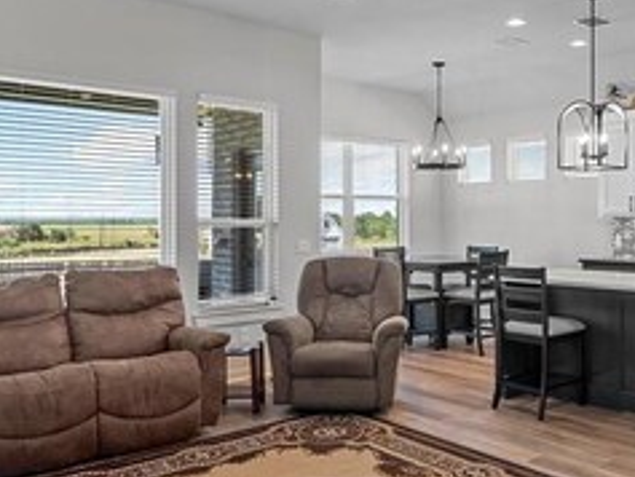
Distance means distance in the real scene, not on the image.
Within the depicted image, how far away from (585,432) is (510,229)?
4.47 metres

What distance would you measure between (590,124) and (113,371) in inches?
129

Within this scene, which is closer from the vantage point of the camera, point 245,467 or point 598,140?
point 245,467

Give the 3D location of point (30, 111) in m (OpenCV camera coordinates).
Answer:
(-1.83, -0.84, 5.17)

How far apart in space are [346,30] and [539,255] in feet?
11.6

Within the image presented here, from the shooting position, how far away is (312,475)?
3.67 m

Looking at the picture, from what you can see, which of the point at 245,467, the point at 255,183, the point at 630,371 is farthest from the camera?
the point at 255,183

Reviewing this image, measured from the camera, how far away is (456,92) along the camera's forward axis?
29.1ft

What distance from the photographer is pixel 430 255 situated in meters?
9.00

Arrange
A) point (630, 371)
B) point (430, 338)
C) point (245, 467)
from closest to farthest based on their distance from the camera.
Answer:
1. point (245, 467)
2. point (630, 371)
3. point (430, 338)

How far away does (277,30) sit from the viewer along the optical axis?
611 cm

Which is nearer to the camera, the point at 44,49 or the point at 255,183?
the point at 44,49

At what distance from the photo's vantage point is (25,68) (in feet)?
16.5

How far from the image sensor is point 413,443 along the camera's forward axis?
13.5 feet

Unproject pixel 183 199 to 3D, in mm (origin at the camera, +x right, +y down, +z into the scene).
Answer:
(-948, -296, 5697)

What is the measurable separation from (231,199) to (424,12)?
2.10 metres

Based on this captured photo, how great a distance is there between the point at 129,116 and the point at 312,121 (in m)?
1.51

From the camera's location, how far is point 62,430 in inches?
155

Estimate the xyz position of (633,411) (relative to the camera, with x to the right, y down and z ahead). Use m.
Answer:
(2.02, 1.10, 4.54)

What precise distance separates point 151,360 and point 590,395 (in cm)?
278

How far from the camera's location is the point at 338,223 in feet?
28.4

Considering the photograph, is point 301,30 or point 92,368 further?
point 301,30

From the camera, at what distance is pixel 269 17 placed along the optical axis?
19.2 feet
